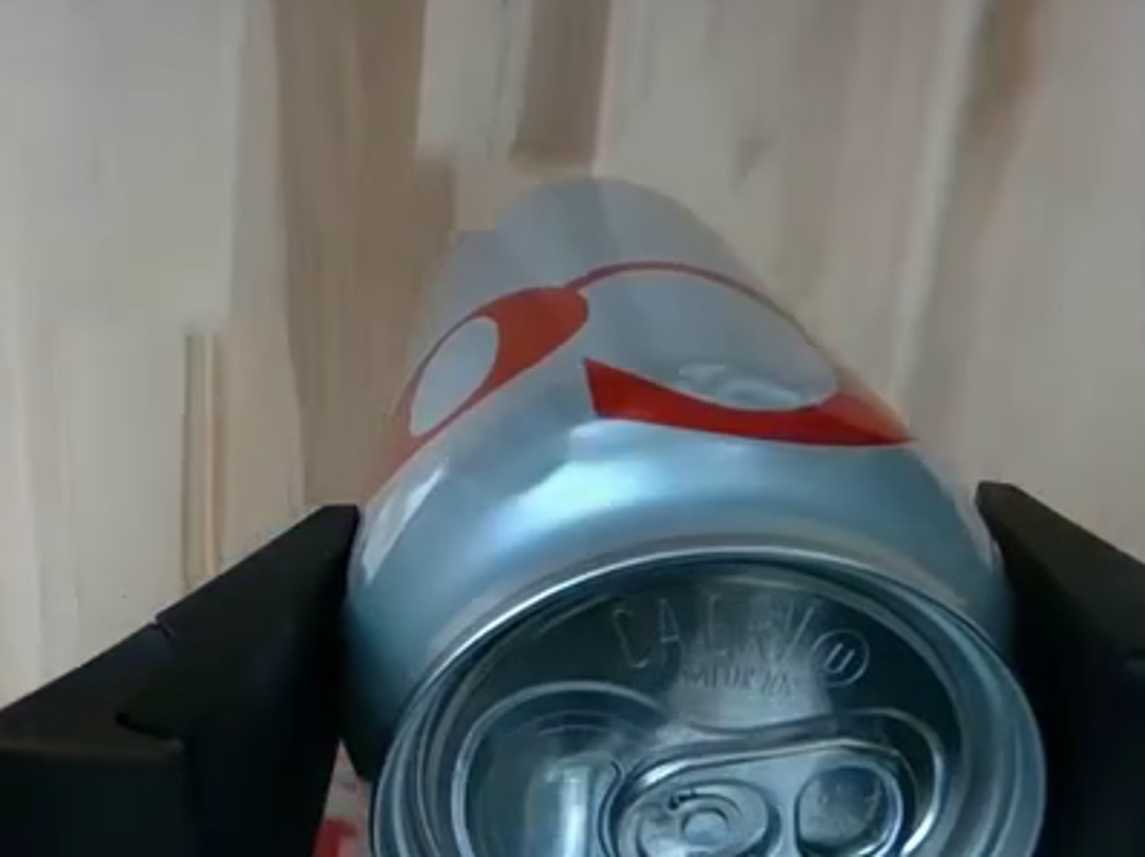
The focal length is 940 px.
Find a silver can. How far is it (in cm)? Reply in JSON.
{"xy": [689, 706], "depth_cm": 7.1}
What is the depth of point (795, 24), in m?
0.225
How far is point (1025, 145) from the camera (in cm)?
23.2
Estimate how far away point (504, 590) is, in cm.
6.9
